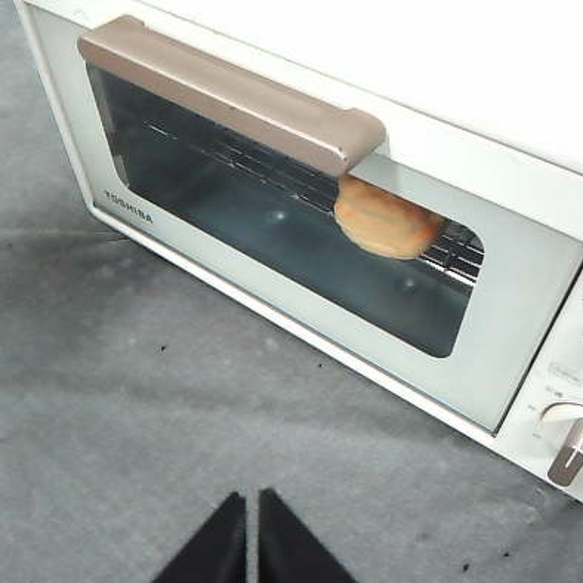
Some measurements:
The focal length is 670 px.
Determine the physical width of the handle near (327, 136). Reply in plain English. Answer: The handle near (327, 136): about 2.3 cm.
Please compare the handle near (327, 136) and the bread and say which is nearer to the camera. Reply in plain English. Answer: It's the handle.
